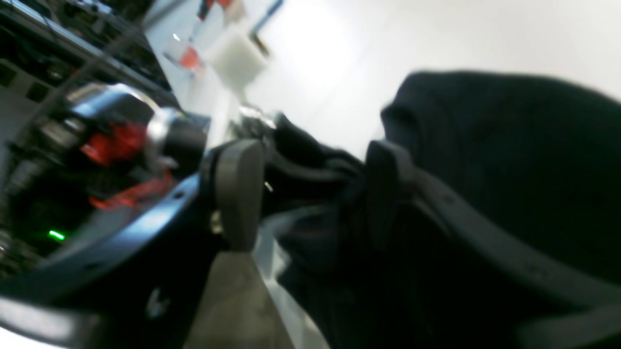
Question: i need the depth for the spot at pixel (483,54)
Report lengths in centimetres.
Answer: 19.3 centimetres.

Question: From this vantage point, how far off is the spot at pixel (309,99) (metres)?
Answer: 0.292 metres.

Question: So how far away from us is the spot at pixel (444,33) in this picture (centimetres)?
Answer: 21.7 centimetres.

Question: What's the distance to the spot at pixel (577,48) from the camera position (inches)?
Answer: 6.3 inches.

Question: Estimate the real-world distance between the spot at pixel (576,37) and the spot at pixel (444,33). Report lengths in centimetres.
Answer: 8.4 centimetres.

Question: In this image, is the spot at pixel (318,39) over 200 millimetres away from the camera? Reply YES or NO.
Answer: YES.

